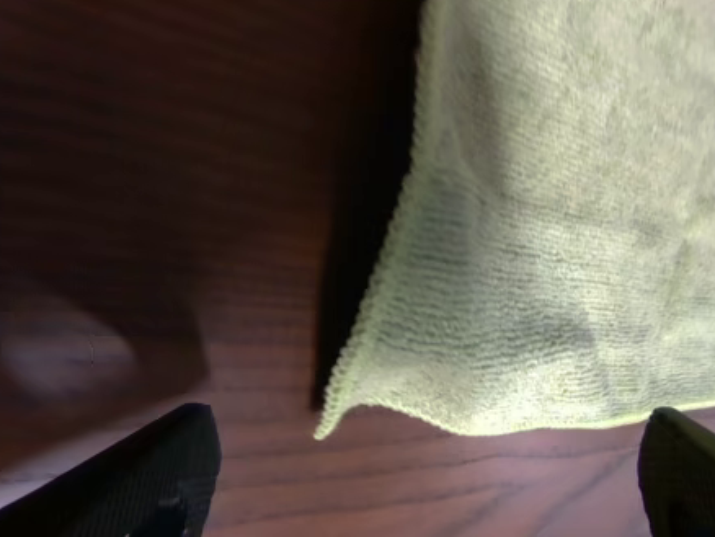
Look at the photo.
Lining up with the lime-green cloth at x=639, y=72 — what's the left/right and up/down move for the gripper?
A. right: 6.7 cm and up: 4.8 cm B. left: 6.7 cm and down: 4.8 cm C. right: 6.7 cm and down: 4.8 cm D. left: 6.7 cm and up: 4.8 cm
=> A.
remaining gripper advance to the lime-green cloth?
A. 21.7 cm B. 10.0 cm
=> B.
